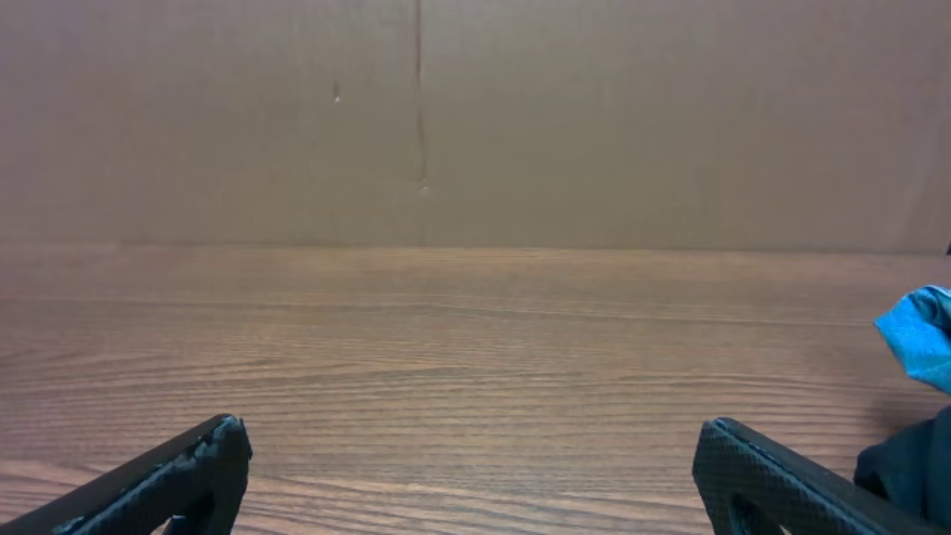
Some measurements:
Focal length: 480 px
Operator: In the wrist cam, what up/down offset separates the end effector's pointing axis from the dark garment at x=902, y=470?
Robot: Down: 12.1 centimeters.
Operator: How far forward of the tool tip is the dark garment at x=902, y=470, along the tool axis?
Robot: Approx. 10.4 centimeters.
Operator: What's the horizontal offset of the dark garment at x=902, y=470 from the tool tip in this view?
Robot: Right: 21.5 centimeters.
